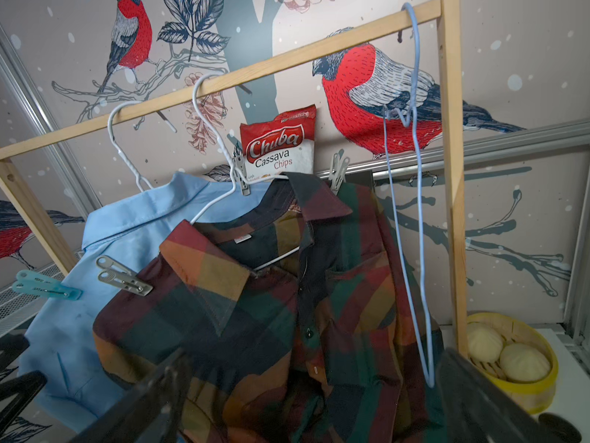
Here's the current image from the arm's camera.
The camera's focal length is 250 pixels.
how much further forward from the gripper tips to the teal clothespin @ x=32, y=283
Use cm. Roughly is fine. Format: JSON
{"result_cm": 14}
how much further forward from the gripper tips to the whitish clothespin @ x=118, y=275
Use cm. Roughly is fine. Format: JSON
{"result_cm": 13}
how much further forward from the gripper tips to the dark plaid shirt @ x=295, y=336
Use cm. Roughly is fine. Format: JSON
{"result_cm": 20}
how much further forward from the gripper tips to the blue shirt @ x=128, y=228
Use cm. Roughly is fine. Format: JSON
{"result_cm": 20}
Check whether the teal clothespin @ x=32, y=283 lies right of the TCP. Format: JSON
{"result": false}
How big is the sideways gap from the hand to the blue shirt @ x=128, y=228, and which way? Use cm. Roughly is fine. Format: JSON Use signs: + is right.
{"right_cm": -23}
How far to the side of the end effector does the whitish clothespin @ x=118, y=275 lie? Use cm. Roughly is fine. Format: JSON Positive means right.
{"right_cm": -19}
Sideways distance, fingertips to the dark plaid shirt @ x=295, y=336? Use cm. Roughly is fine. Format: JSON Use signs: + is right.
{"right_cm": -3}
